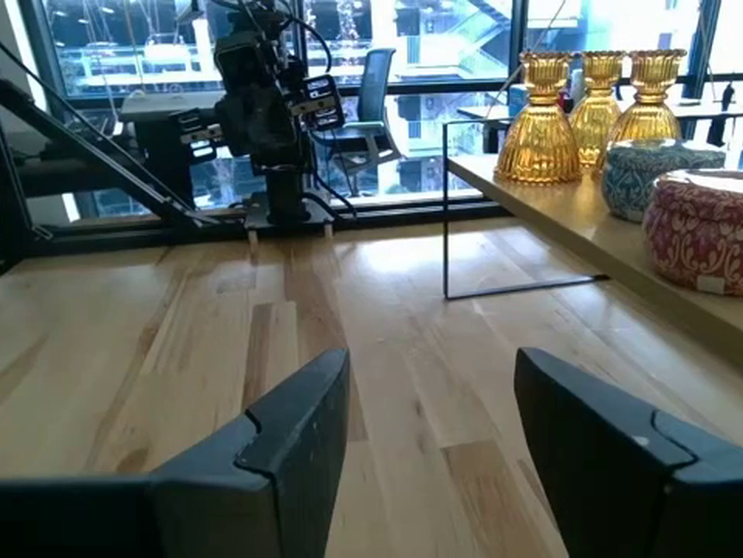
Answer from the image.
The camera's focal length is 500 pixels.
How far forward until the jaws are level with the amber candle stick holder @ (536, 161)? Looks like 11.4 inches.
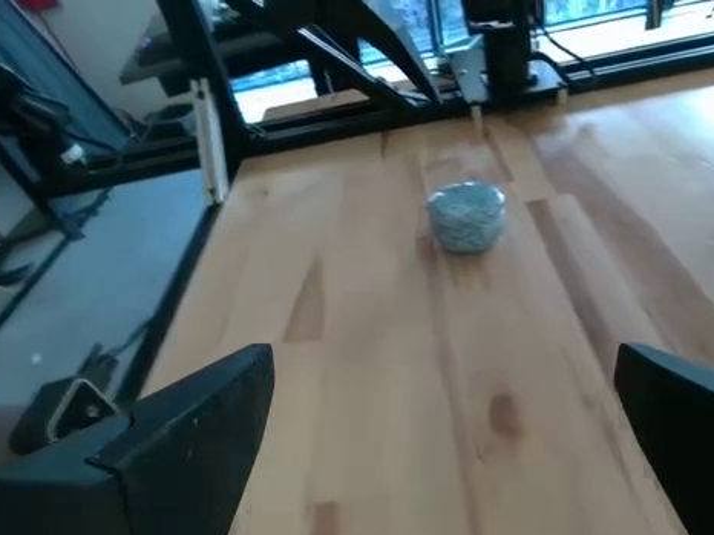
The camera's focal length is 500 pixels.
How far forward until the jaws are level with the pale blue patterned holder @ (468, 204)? Looks like 11.8 inches.
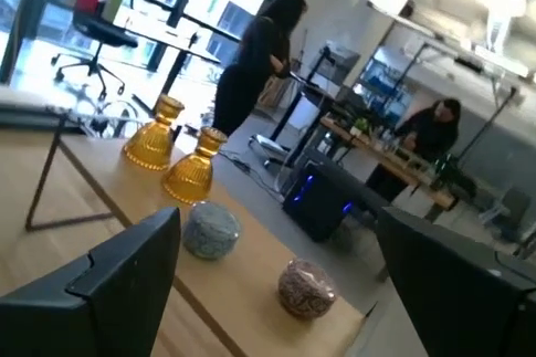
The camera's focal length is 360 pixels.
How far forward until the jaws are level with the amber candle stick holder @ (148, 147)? Looks like 14.5 inches.
